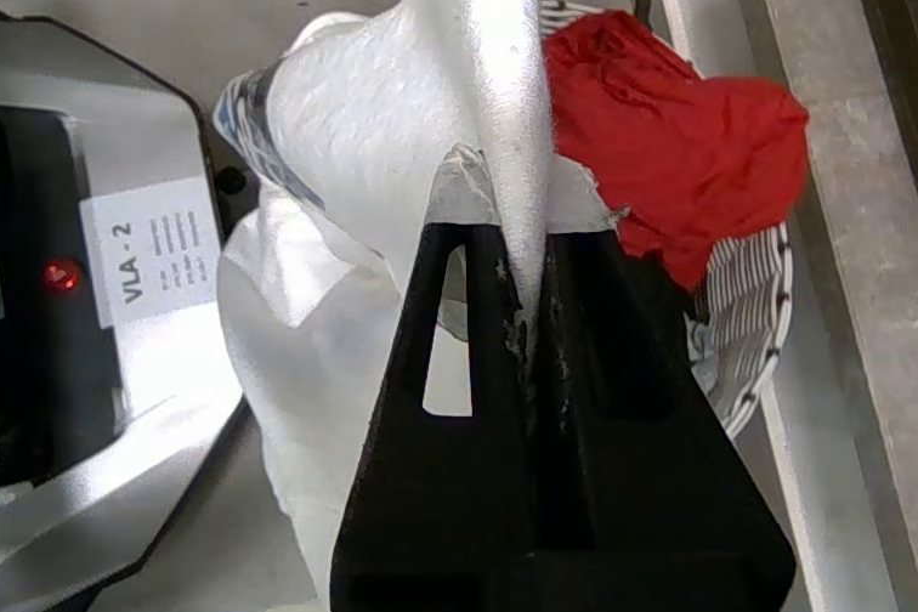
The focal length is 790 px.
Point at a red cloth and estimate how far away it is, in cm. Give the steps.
Location: (687, 140)
Edges: (589, 17), (754, 232)
Size in pixels = √((754 - 589)² + (232 - 17)²) = 271 px
Real size ≈ 20.5 cm
Distance from the camera = focal length × real size / size in pixels = 790 × 20.5 / 271 = 59.8 cm
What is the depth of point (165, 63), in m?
0.887
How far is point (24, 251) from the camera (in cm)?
61.6
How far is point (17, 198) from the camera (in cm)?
62.8
